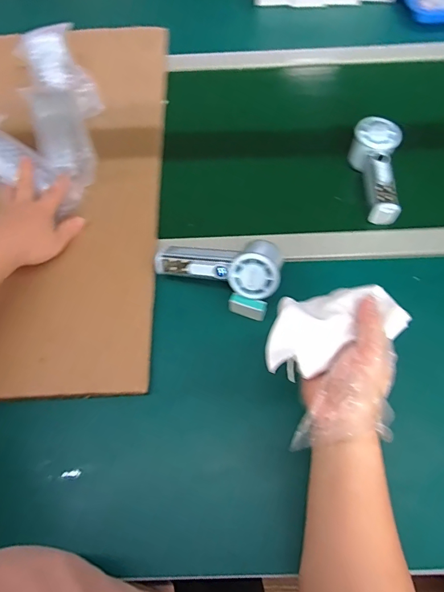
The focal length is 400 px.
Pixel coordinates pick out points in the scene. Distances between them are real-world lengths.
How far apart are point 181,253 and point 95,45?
51.0cm

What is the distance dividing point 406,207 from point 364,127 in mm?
254

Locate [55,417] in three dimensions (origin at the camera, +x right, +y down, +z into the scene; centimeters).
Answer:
(-18.5, 13.5, 44.5)

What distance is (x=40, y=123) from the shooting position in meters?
0.620

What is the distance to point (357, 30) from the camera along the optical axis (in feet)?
2.822

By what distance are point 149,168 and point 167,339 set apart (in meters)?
0.286

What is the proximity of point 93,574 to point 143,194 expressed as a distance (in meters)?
0.461

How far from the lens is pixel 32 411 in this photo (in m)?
0.444

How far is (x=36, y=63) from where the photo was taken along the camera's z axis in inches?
26.95

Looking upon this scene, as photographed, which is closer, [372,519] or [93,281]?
[372,519]

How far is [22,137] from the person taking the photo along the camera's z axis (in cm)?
67.7

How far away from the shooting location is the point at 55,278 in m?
0.518

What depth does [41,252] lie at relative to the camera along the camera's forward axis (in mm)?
516

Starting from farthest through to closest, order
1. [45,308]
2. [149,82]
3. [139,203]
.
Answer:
[149,82] → [139,203] → [45,308]

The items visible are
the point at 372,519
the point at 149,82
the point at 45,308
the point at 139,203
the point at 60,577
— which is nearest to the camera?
the point at 60,577

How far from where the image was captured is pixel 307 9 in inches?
33.39

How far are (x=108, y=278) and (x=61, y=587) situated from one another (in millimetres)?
340

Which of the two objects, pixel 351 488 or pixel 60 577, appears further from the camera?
pixel 351 488

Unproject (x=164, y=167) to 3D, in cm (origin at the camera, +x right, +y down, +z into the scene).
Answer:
(-9.1, -20.4, 63.7)

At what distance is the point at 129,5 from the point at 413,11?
0.604 meters

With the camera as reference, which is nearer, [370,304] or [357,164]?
[370,304]

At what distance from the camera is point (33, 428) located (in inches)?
17.24

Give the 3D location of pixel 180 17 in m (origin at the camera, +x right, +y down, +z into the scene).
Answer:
(-0.092, -0.617, 0.897)
